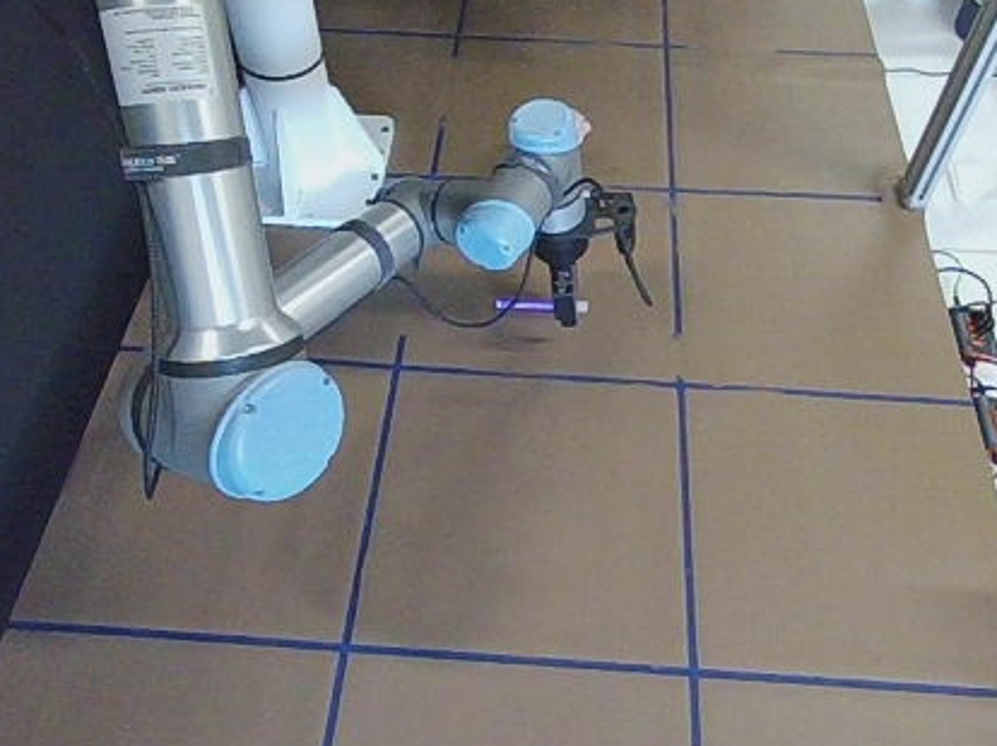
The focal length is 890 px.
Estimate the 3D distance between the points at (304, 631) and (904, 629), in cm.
69.8
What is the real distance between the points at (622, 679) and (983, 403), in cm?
71.3
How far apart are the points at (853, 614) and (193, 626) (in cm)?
77.4
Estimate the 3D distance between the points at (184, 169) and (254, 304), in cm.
11.0
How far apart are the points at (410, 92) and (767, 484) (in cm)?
96.4
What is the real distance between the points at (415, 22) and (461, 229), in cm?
95.9
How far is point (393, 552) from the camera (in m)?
1.091
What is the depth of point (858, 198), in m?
1.453
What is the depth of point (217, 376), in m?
0.674
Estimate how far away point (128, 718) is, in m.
0.978
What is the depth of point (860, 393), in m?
1.232
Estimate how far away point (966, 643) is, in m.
1.027
